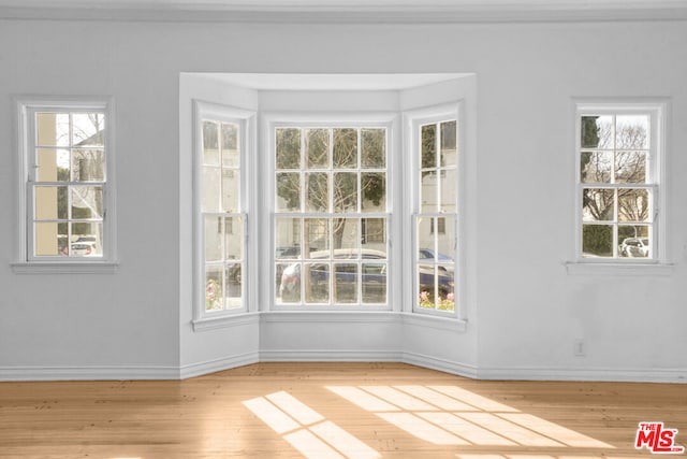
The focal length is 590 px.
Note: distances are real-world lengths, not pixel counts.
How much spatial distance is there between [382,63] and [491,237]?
167 cm

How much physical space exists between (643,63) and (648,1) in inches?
18.4

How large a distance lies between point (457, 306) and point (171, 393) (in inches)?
94.7

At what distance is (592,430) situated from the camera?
3.65 m

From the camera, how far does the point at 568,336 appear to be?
4.81m

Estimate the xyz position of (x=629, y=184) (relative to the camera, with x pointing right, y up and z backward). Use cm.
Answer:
(233, 37, -481)

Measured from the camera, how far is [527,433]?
3.60 metres

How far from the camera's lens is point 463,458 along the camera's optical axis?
3.25m

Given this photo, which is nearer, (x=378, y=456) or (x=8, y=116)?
(x=378, y=456)

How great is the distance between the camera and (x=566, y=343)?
189 inches

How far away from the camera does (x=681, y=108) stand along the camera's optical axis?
473 centimetres

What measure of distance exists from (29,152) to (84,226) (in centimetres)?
74

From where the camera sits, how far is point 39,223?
484cm

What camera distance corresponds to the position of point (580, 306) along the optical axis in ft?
15.8

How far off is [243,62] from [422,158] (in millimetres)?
1769

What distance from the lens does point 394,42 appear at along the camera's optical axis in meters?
4.84

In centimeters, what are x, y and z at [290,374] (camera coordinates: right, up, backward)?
(-45, -122, -498)

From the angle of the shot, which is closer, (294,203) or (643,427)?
(643,427)

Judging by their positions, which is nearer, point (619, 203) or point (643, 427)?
point (643, 427)

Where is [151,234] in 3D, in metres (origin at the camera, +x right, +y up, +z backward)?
(-1.55, -0.04, -4.80)

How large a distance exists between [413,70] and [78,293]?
328cm
